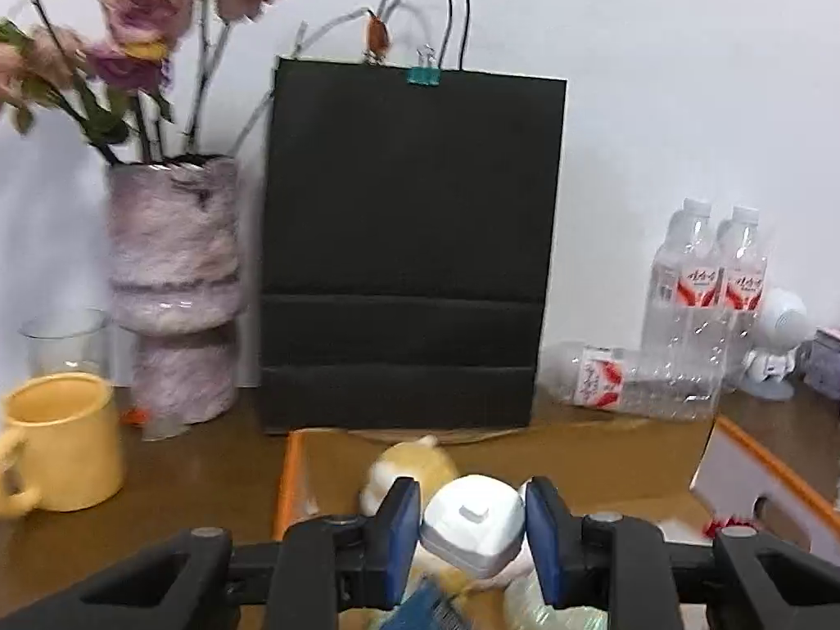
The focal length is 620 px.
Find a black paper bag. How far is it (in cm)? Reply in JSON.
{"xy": [408, 213], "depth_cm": 50.6}
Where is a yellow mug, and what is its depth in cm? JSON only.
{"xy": [58, 442], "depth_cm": 35.7}
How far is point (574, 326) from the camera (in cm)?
69.8
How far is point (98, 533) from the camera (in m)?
0.361
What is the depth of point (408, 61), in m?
0.561
